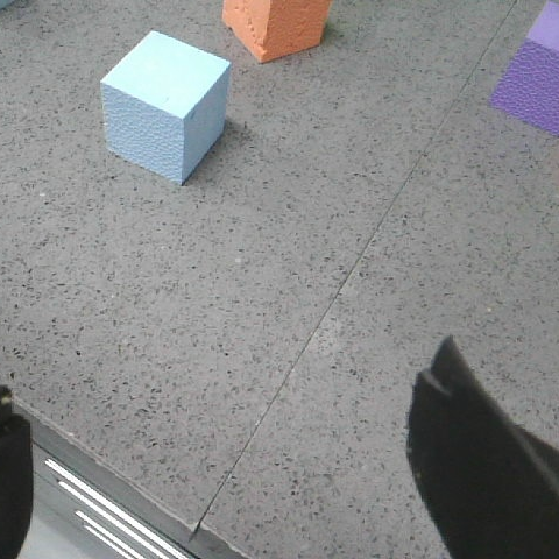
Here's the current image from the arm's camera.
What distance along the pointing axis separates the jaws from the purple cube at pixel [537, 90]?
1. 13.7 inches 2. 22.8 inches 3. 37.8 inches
1.
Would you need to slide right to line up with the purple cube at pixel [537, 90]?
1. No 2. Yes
2.
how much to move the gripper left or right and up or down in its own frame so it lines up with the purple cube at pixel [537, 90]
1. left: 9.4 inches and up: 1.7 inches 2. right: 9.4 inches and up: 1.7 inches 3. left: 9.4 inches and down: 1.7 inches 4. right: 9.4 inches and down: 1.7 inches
2.
